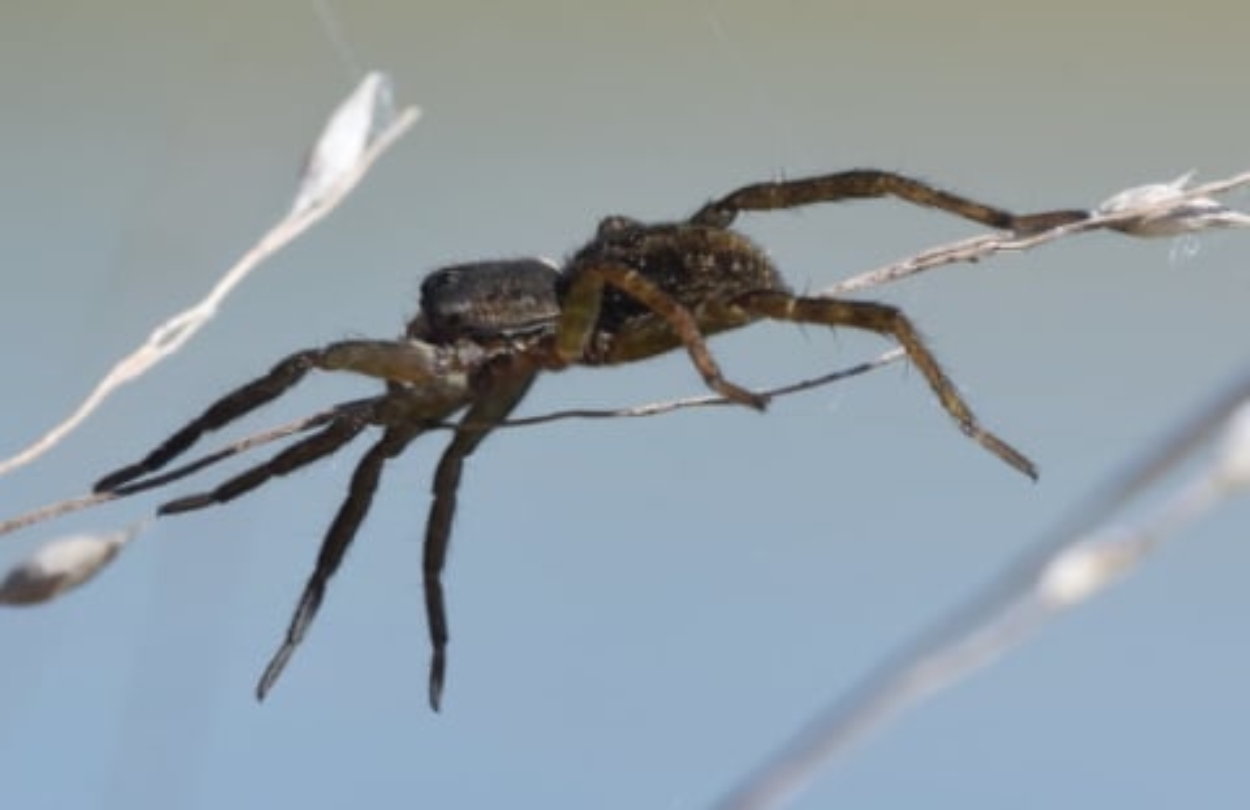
- depth order the spot at pixel (1063, 587) vs the spot at pixel (475, 313) - farther: spot at pixel (475, 313)
- the spider at (550, 334) distance from viewpoint (millimeters): 55
- true distance the spot at pixel (475, 313) to the spider at (550, 334) (millimeters): 2
